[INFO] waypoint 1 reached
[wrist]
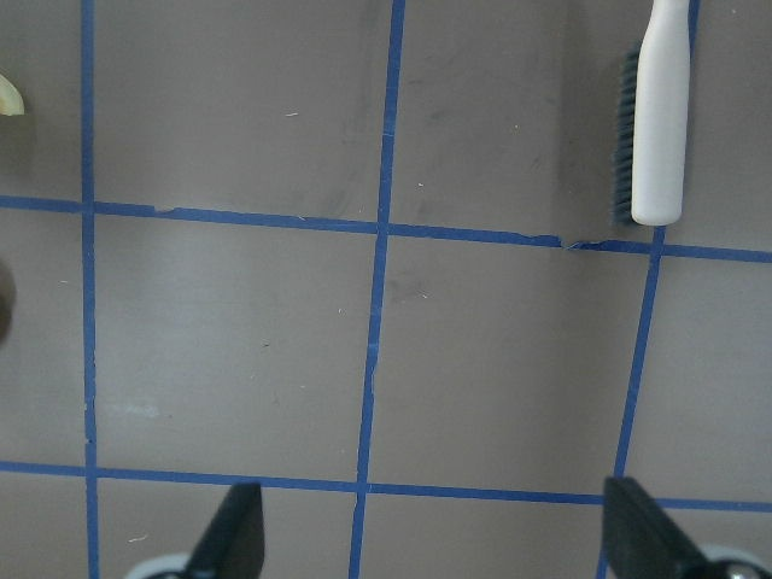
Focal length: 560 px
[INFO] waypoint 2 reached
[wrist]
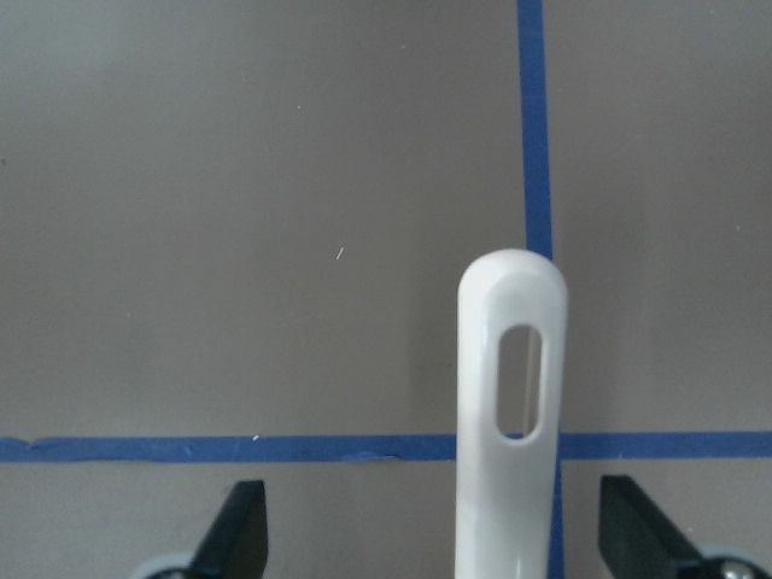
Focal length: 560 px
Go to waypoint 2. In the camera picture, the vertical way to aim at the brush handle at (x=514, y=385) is up.
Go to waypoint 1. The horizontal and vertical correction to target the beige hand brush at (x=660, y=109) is 18 cm right and 16 cm up.
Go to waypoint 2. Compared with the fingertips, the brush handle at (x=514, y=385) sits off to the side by 3 cm right.
